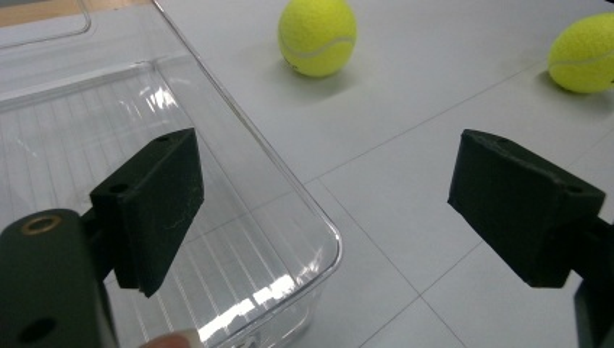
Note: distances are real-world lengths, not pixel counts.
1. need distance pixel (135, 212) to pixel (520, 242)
roughly 9.0 cm
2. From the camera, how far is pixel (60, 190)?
roughly 18.5 cm
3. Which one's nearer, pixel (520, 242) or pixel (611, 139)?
pixel (520, 242)
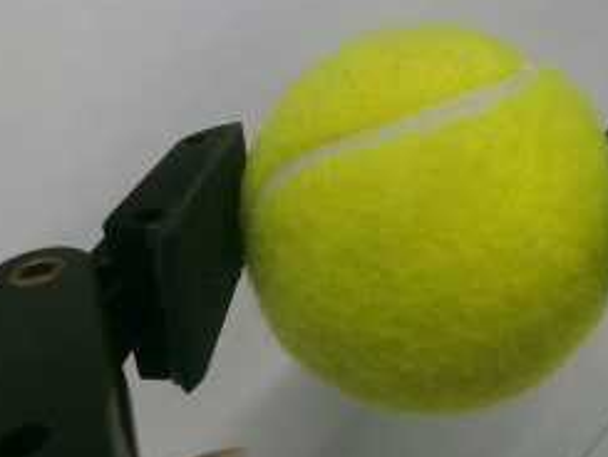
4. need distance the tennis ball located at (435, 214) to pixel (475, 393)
roughly 3.1 cm
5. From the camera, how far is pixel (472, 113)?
roughly 7.5 cm
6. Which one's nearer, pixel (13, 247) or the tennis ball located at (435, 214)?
the tennis ball located at (435, 214)
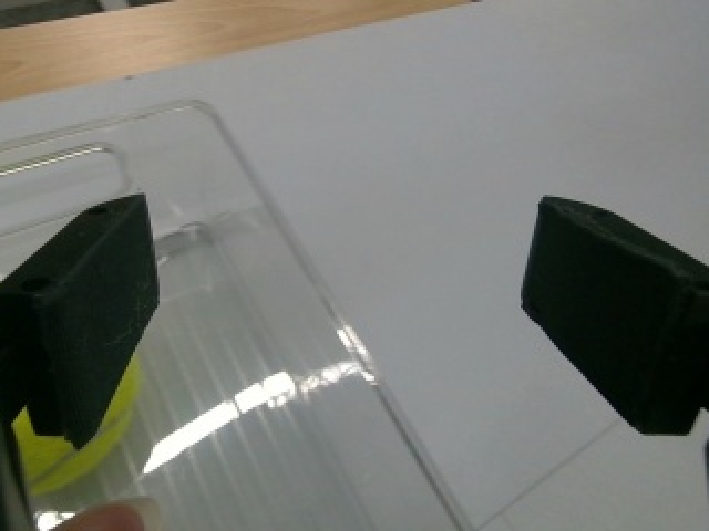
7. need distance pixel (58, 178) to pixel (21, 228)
roughly 3.4 cm
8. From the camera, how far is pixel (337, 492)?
roughly 18.7 cm
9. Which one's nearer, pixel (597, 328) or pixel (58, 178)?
pixel (597, 328)
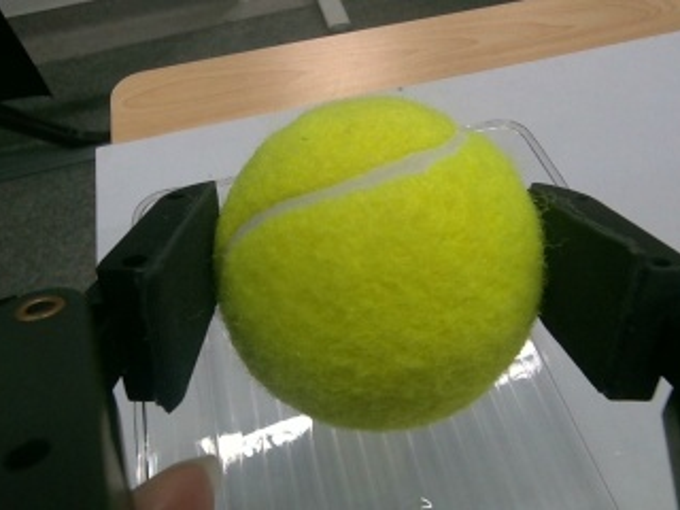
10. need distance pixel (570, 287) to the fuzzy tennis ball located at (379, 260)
roughly 4.4 cm
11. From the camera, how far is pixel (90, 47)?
roughly 145.7 cm
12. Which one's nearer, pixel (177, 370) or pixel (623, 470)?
pixel (177, 370)
